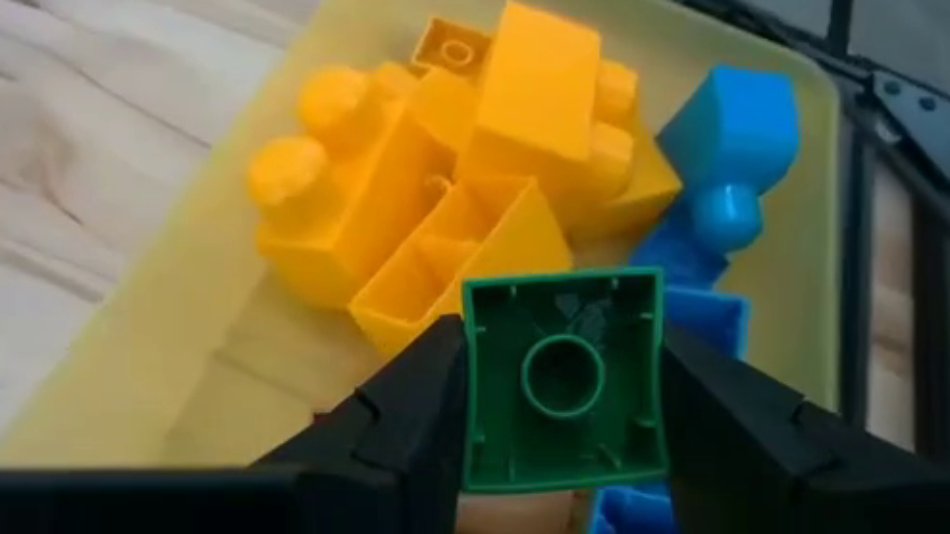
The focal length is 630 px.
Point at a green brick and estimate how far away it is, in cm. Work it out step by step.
Position in the image: (563, 378)
Opposite edges: (561, 272), (565, 487)
Size in the image = sqrt((565 - 561)^2 + (487 - 272)^2) = 215 px
True size: about 3.2 cm
Distance from the camera = focal length * true size / size in the image = 630 * 3.2 / 215 = 9.4 cm
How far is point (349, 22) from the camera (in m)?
0.226
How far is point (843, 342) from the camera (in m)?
0.251
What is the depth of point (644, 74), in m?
0.257
